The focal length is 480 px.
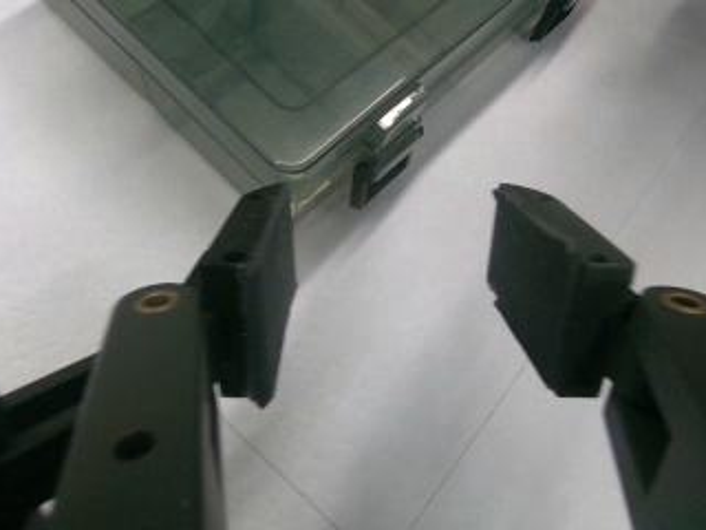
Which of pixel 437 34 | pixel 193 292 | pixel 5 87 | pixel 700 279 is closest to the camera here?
pixel 193 292

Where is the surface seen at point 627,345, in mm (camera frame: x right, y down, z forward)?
(45, 13, 77)

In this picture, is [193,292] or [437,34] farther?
[437,34]

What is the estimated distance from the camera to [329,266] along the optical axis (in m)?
0.159

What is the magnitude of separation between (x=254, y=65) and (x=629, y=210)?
0.154 metres

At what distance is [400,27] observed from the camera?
5.44 inches

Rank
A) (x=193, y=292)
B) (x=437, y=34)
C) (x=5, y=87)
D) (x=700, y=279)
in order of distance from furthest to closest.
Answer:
1. (x=700, y=279)
2. (x=5, y=87)
3. (x=437, y=34)
4. (x=193, y=292)

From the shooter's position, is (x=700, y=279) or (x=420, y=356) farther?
(x=700, y=279)

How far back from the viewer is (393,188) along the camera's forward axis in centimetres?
17.3

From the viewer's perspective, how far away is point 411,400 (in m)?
0.150

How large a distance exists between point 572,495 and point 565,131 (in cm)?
13.8

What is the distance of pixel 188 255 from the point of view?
5.98 inches

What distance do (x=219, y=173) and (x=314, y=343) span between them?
0.066 m

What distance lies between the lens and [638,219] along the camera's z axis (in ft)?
0.620

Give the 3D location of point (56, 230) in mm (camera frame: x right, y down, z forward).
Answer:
(-91, -11, 147)

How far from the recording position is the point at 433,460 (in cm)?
14.6

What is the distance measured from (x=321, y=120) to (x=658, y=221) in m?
0.150

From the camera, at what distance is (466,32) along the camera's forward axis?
5.55 inches

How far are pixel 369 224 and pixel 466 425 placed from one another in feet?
0.241

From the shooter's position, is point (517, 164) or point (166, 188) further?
point (517, 164)

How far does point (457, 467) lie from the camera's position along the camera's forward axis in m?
0.146

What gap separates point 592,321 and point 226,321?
62 millimetres

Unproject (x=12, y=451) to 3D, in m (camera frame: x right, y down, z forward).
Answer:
(-0.046, 0.025, 0.064)
